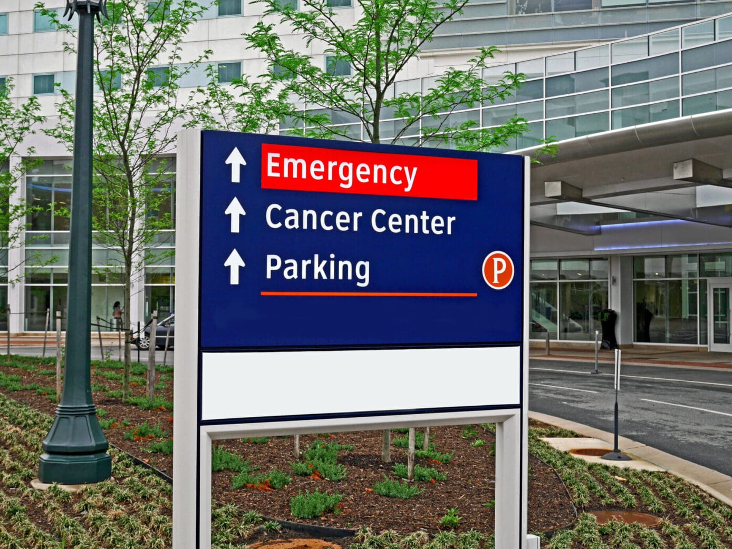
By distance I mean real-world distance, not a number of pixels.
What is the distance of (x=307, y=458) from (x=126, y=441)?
2480mm

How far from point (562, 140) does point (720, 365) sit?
882cm

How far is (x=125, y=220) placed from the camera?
14493 millimetres

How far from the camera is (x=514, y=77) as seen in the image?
969cm

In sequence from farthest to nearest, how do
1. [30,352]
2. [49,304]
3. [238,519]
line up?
[49,304], [30,352], [238,519]

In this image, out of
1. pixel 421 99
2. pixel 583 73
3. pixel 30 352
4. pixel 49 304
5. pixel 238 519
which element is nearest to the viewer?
pixel 238 519

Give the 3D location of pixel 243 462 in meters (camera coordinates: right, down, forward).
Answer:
(-1.23, 1.90, 8.24)

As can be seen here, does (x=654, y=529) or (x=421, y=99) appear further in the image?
(x=421, y=99)

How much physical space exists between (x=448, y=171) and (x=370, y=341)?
87 centimetres

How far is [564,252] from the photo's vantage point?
1309 inches

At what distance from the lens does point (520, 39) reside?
31.3m

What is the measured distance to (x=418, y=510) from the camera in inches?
265

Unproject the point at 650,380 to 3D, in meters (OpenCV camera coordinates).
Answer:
(6.94, 2.58, 19.84)

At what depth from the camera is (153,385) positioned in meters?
13.0

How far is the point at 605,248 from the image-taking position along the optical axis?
31990 mm

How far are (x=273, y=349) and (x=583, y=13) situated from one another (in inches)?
1202

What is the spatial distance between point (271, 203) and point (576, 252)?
30.8 meters

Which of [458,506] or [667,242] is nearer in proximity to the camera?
[458,506]

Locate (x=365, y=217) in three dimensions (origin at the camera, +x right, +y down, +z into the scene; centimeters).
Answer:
(0, -25, 360)

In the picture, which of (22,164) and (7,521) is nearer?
(7,521)

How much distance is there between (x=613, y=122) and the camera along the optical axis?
2020 centimetres

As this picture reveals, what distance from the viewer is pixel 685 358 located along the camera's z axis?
2687 centimetres

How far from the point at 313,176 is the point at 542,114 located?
781 inches
